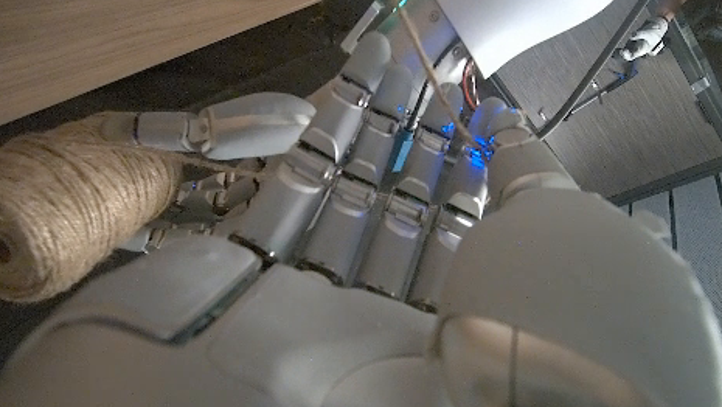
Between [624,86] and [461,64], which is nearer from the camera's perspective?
[461,64]

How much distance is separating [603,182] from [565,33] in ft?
2.85

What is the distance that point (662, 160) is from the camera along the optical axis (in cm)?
175.8

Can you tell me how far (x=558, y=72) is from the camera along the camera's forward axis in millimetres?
1847

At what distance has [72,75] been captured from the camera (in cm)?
45.4

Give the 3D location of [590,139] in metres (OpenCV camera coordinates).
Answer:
(1.364, -0.351, 1.918)

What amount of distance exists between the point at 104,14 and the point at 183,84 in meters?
0.15

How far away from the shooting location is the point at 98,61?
0.47 metres

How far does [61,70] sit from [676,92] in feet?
7.40

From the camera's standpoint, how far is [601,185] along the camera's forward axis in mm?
2014

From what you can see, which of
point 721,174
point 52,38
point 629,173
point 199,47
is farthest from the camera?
point 629,173

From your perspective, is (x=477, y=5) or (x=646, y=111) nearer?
(x=477, y=5)

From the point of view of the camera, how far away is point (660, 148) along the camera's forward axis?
1.73 metres

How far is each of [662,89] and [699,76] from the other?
0.474ft

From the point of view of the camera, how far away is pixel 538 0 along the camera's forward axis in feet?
0.53

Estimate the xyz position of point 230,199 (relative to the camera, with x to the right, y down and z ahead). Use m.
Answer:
(-0.092, -0.002, 0.260)

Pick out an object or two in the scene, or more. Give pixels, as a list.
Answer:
- strand (396, 3)

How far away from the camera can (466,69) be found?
0.20 metres
